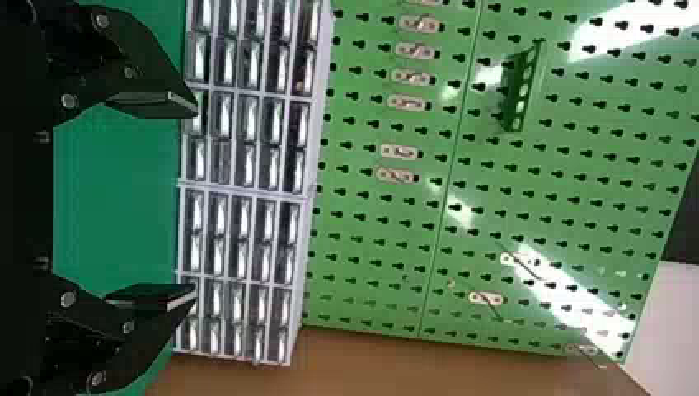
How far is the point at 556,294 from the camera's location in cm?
83.3

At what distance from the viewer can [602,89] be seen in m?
0.73

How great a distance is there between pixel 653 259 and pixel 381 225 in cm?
63.0

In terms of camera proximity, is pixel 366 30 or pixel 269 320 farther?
pixel 366 30

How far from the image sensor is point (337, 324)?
2.828ft

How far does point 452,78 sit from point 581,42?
0.27m

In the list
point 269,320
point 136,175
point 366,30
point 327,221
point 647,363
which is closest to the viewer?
point 136,175

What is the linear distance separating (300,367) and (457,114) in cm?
63.0

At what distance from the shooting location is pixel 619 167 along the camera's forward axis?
0.77 metres

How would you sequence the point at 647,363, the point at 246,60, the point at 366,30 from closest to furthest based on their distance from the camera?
the point at 246,60 → the point at 366,30 → the point at 647,363

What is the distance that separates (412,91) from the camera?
0.75m

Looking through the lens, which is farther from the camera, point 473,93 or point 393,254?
point 393,254

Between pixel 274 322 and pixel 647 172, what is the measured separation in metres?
0.85

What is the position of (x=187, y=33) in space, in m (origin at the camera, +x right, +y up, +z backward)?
(-0.268, 0.274, -0.576)

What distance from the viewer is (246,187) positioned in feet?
2.09

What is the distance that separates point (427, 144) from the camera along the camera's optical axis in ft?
2.51

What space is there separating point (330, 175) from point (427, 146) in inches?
8.68

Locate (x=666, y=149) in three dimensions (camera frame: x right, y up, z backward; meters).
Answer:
(0.676, 0.112, -0.754)

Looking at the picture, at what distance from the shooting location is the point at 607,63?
72.5 cm

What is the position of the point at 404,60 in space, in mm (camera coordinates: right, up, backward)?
(110, 291, -733)

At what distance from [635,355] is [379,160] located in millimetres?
925

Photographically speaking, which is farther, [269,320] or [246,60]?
[269,320]

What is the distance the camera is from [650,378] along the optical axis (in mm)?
998
